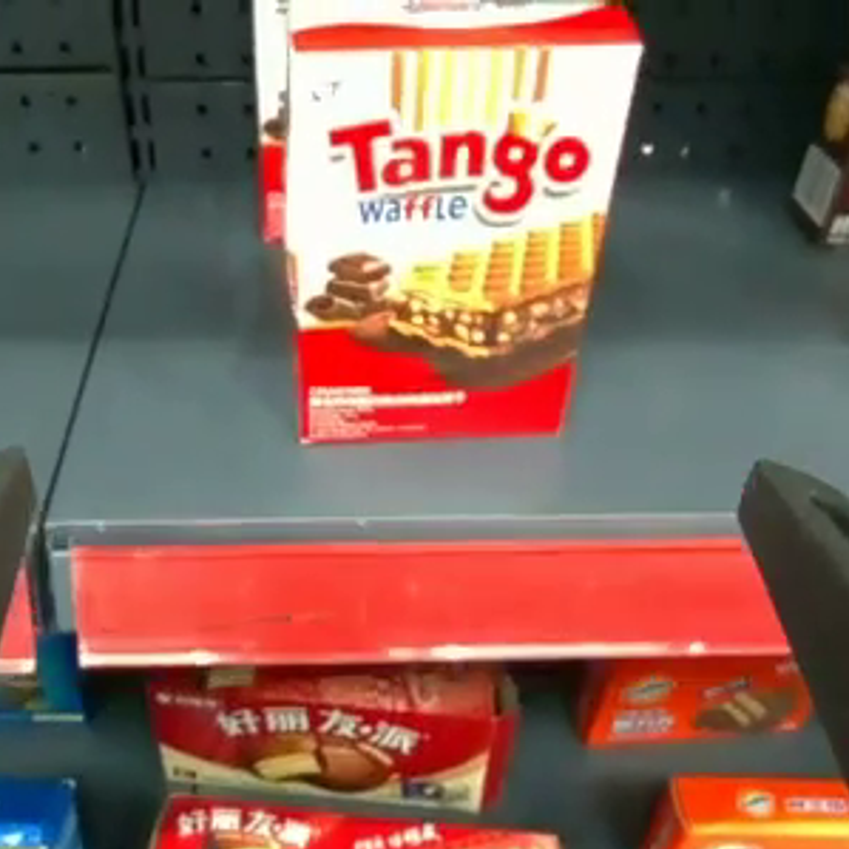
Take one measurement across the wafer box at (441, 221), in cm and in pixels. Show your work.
True span ≈ 9.9 cm
Endpoints: (285, 221), (606, 221)
Apparent span = 606 − 285 = 321 px
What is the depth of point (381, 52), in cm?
24.3
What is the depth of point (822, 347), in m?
0.378
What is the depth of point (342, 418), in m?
0.322
